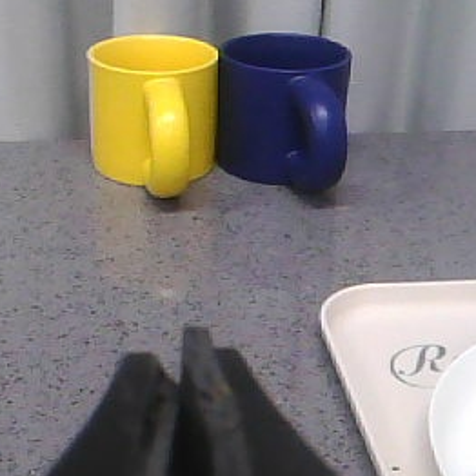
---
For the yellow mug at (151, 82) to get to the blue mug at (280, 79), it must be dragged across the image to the right.
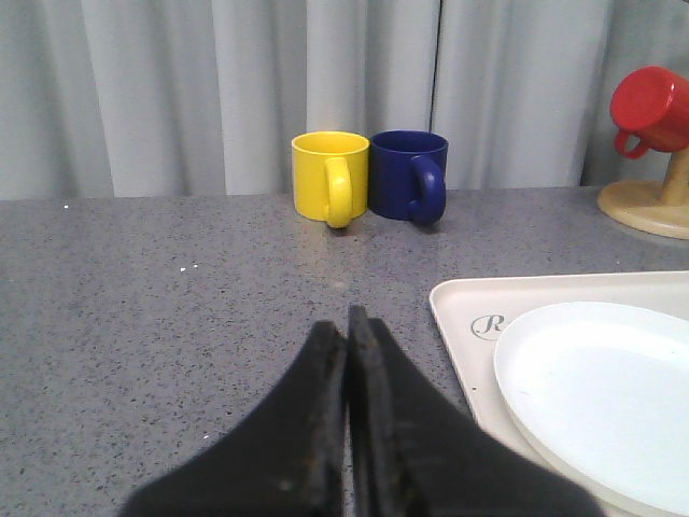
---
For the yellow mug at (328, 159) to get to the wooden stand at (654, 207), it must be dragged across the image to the right.
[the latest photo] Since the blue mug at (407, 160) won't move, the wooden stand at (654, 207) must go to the left in the image to meet it.
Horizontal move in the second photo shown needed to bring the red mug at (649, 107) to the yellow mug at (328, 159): left.
